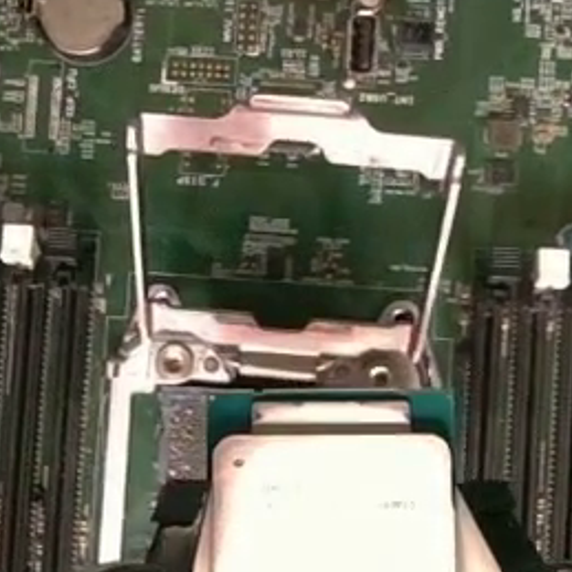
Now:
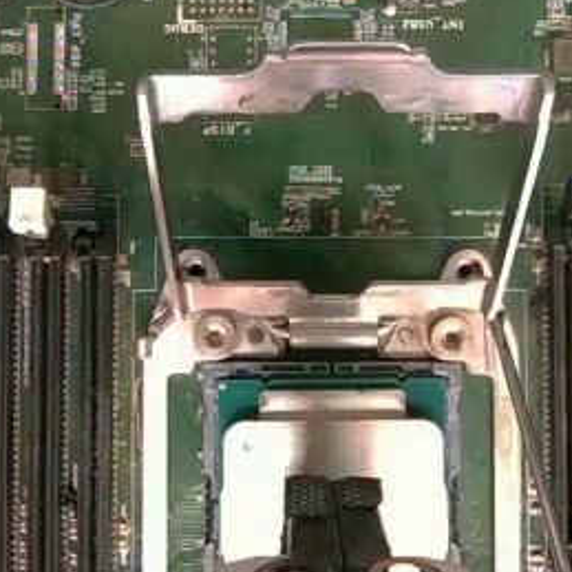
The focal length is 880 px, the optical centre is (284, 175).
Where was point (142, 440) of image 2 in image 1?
[106, 449]
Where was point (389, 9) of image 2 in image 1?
[349, 83]
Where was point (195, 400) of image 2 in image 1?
[154, 417]
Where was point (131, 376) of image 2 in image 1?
[99, 392]
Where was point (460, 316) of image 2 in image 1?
[389, 358]
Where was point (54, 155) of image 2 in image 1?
[45, 193]
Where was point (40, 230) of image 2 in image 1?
[27, 262]
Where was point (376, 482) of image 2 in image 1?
hidden
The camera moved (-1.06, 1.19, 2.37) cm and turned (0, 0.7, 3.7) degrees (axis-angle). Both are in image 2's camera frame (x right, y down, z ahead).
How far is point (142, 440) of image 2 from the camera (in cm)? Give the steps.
Match in image 1: (106, 449)
Lens distortion: small
Without the rotation = (106, 449) rotated by (0, -0.7, -3.7) degrees = (113, 461)
Disparity in x = 113 - 142 = -29 px
Pixels from centre = 113 - 284 = -171 px
Depth = (focal length * move right - pixels from centre * move ahead) / disparity = (880 * (-1.06) - (-171) * 2.37) / (-29) = (-932.8 - (-405.27)) / (-29) = -527.53 / (-29) = 18.2 cm
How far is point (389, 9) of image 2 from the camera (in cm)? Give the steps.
Match in image 1: (349, 83)
Lens distortion: small
Without the rotation = (349, 83) rotated by (0, -0.7, -3.7) degrees = (332, 79)
Disparity in y = 79 - 9 = 70 px
Pixels from centre = 79 - 175 = -96 px
Depth = (focal length * move down - pixels from centre * move ahead) / disparity = (880 * 1.19 - (-96) * 2.37) / 70 = (1047.2 - (-227.52)) / 70 = 1274.72 / 70 = 18.2 cm
